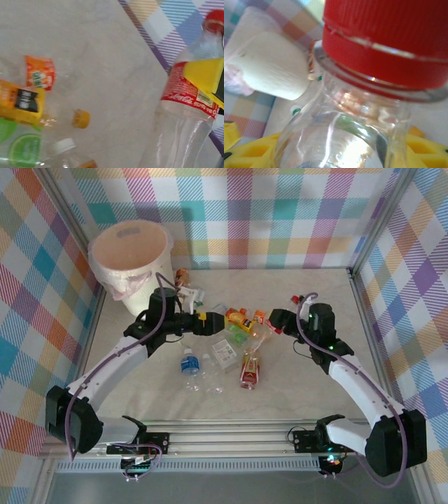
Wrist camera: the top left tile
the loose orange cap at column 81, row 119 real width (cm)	2.6
